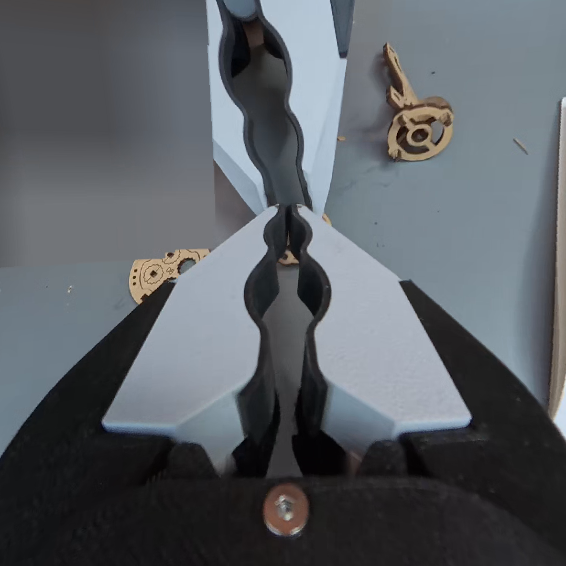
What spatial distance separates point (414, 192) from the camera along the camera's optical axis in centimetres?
17.8

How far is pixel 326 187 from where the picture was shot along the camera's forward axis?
0.513 ft

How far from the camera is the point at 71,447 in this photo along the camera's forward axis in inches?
2.57

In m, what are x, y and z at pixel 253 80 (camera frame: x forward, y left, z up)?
(0.222, 0.018, 0.124)

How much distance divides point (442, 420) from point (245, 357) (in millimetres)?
37

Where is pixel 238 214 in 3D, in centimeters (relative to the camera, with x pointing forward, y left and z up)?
(19.2, 2.2, 3.6)

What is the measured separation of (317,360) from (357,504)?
1.08 inches

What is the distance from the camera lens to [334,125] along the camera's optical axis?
0.14 m

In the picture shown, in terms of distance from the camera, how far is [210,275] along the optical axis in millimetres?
99

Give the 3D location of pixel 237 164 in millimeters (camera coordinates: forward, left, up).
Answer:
(146, 18, 47)

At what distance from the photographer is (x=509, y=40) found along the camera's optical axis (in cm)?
19.5

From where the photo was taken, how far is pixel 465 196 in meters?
0.17

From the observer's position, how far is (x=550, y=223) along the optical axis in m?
0.16

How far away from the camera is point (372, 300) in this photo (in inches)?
3.55
